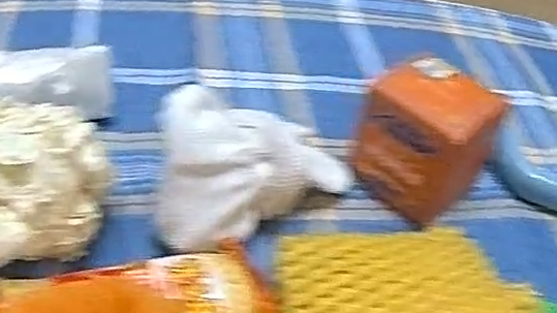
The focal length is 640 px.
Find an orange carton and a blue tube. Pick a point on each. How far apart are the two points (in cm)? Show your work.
Orange carton: at (426, 137), depth: about 23.6 cm
Blue tube: at (556, 191), depth: about 27.9 cm
Offset across the image: about 7.0 cm
Depth offset = 27.9 - 23.6 = 4.3 cm
Total distance = sqrt(offset across the image^2 + depth offset^2) = sqrt(7.0^2 + 4.3^2) = 8.2 cm
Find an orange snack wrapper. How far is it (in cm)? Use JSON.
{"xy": [209, 295], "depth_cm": 19.6}
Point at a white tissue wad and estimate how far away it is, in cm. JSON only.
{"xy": [229, 168], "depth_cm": 21.0}
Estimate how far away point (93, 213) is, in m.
0.206
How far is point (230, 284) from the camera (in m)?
0.202
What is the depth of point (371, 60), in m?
0.339
